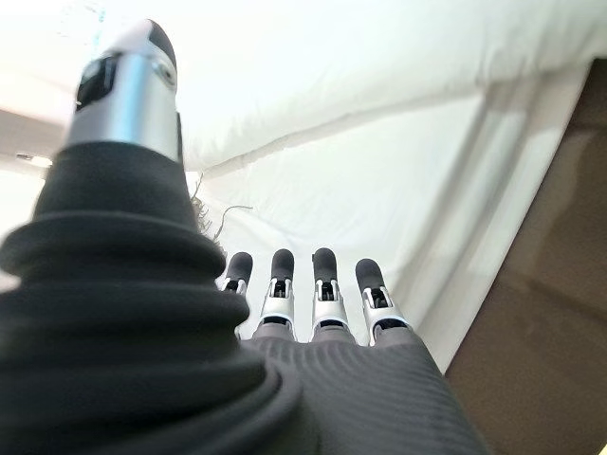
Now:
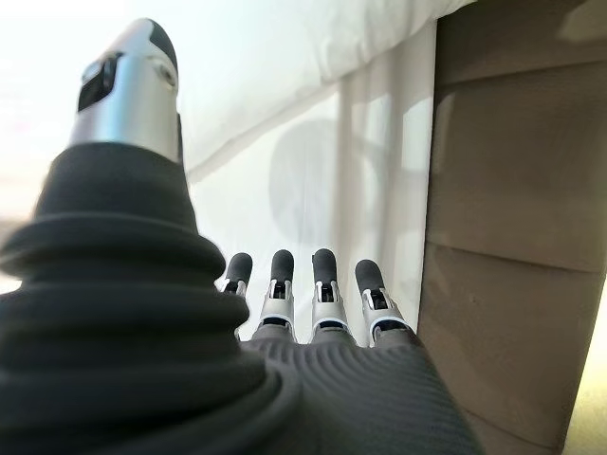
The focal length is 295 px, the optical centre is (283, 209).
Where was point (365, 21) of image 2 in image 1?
[540, 37]
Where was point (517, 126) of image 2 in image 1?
out of view
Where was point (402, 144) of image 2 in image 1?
[517, 166]
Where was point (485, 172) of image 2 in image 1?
[592, 218]
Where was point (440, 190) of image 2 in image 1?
[538, 221]
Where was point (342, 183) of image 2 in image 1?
[450, 179]
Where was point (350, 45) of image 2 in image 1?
[518, 55]
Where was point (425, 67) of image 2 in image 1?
[569, 102]
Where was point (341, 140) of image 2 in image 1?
[465, 140]
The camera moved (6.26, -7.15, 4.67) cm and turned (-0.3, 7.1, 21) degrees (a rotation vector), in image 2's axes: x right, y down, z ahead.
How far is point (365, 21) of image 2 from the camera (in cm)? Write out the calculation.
In image 1: (540, 37)
Lens distortion: too large to triangulate
Estimated depth: about 27.8 cm
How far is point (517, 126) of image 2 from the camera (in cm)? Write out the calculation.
In image 1: out of view, so can't triangulate
Estimated depth: about 33.2 cm
